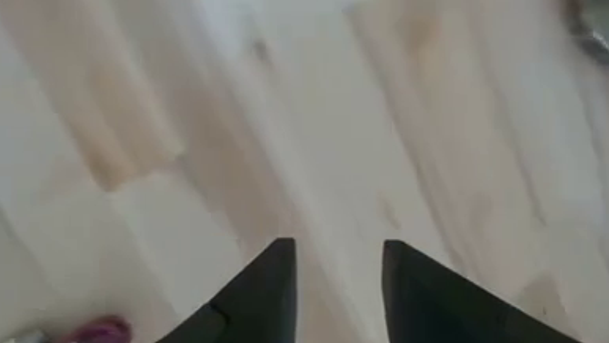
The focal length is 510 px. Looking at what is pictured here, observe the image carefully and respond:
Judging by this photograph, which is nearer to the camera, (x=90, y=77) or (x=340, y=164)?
(x=90, y=77)

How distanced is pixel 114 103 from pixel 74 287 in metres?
0.086

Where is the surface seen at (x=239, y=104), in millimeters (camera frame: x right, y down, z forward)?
(-31, -32, 252)

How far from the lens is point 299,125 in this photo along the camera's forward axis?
0.262m

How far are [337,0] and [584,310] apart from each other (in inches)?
9.99

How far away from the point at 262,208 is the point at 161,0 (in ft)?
0.357

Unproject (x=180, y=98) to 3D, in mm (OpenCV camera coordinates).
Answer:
(-58, -34, 242)

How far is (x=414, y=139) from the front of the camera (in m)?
0.284

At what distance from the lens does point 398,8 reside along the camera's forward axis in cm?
27.4

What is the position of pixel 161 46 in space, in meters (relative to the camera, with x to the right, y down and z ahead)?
(-0.066, -0.057, 0.237)

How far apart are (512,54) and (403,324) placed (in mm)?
250

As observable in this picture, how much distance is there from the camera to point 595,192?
0.330 metres

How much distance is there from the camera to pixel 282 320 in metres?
0.077

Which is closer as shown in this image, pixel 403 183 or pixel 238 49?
pixel 238 49

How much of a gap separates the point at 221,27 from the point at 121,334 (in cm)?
15.3

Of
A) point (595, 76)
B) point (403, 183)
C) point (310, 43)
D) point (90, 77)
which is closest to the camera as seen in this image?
point (90, 77)

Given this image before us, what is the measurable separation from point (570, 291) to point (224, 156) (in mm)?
239

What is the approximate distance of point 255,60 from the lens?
0.252 meters

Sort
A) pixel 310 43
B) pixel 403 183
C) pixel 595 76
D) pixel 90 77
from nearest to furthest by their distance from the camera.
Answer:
pixel 90 77, pixel 310 43, pixel 403 183, pixel 595 76

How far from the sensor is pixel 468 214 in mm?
301

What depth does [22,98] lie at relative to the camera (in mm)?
221

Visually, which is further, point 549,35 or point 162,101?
point 549,35

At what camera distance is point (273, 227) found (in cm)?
26.3
